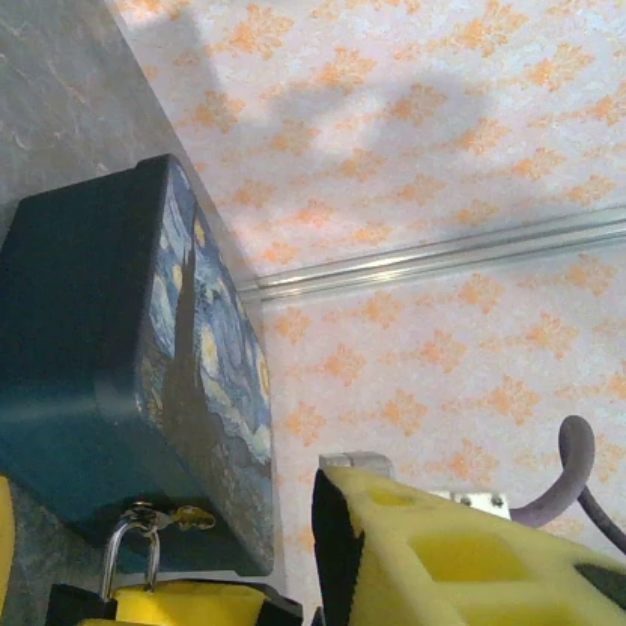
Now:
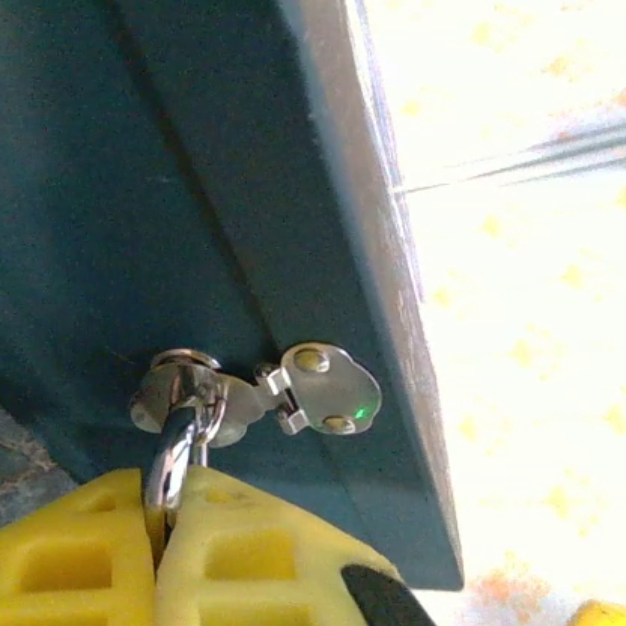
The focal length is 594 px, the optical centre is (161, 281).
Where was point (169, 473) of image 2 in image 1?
moved
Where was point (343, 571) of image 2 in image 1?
on the gripper
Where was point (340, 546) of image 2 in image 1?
on the gripper
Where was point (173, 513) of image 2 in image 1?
on the gripper
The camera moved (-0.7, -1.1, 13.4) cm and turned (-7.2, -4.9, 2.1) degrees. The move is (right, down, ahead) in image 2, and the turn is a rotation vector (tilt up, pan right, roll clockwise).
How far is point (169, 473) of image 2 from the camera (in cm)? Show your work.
Same point in image 1: it moved, so can't triangulate
Estimated depth ≈ 8.1 cm
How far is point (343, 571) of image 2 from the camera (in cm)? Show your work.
Same point in image 1: it moves with the camera, so can't triangulate
Estimated depth ≈ 6.2 cm
